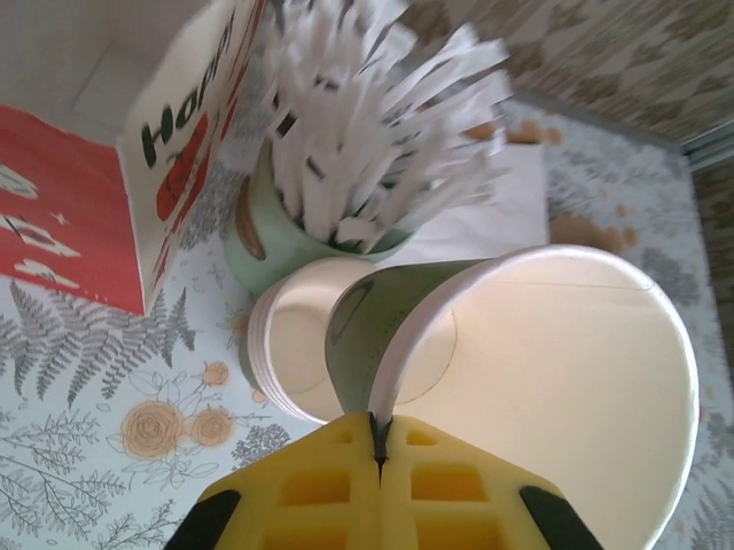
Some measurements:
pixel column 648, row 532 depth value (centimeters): 11.2
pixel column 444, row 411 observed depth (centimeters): 17.3
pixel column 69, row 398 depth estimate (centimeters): 30.5
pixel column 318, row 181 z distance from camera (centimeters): 18.1
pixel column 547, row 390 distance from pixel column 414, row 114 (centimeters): 17.9
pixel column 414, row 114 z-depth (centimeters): 26.3
